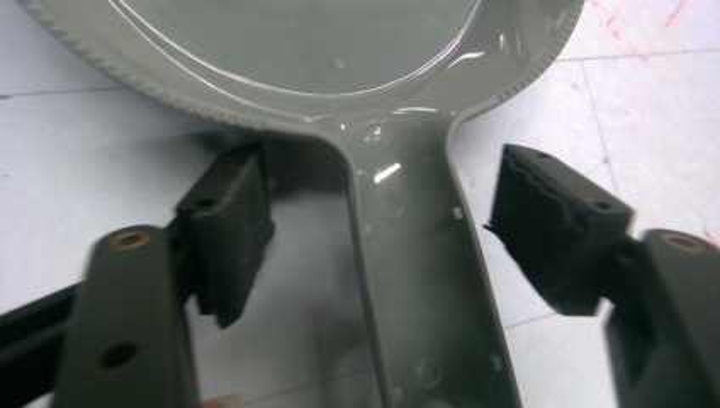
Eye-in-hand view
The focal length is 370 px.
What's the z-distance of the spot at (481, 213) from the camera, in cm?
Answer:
12.8 centimetres
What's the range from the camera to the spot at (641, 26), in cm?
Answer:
16.0 centimetres
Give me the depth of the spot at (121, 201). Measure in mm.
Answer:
102 millimetres
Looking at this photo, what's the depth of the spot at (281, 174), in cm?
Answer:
11.2 centimetres
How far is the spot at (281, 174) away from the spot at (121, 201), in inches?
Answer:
1.7 inches
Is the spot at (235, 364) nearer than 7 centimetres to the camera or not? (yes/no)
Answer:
No
